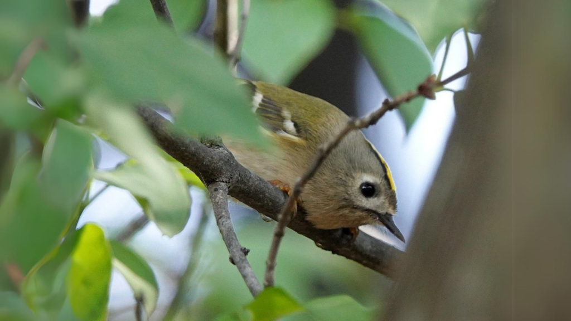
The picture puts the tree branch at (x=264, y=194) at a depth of 32.8 centimetres.
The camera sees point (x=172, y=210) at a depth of 28.4 centimetres.
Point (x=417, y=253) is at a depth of 20.5 centimetres.
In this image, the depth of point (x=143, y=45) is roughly 21.3 centimetres.
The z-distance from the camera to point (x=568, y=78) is 19.3 centimetres.
